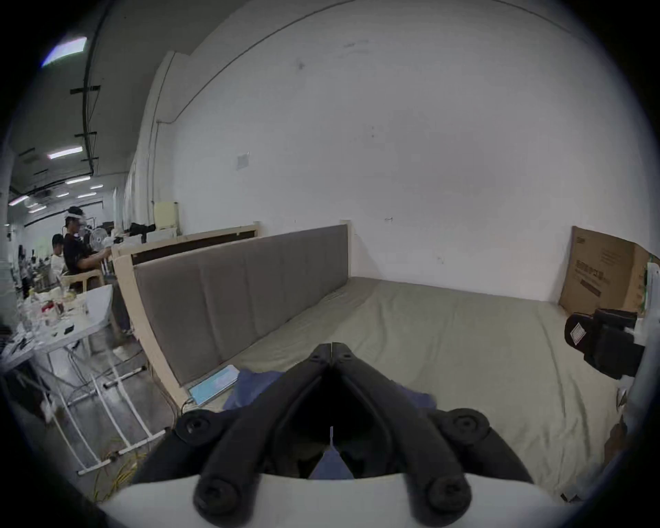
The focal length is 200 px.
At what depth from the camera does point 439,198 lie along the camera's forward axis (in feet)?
3.17

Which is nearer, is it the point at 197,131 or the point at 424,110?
the point at 424,110

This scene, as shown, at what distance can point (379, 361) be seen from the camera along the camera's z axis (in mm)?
533

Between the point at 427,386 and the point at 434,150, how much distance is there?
45.43 inches

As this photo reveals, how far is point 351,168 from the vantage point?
117.7 cm

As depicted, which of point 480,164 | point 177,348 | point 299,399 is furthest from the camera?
point 480,164

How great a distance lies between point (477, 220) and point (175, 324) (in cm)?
139.1

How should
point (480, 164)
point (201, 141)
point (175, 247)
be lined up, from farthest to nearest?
1. point (201, 141)
2. point (175, 247)
3. point (480, 164)

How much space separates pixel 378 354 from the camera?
56.3 centimetres

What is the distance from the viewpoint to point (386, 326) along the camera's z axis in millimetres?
719

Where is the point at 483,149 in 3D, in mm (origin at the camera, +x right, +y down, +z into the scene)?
(864, -656, 751)

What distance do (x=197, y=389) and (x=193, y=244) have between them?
108.7 cm

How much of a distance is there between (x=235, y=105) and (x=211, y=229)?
1526mm

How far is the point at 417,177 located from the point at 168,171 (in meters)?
4.15

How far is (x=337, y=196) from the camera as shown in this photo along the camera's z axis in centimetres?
127.5

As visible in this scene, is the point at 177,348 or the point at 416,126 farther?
the point at 416,126

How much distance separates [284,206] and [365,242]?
2.378 feet

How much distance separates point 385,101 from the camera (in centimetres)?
93.0

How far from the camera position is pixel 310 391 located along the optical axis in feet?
0.24

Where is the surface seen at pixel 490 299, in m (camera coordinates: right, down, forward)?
(0.901, 0.193, 0.848)

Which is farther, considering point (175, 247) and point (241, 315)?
point (175, 247)

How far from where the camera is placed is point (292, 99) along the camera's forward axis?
4.001 feet

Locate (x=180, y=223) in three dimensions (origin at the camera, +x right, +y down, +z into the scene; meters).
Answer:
(-2.575, -0.710, 2.671)
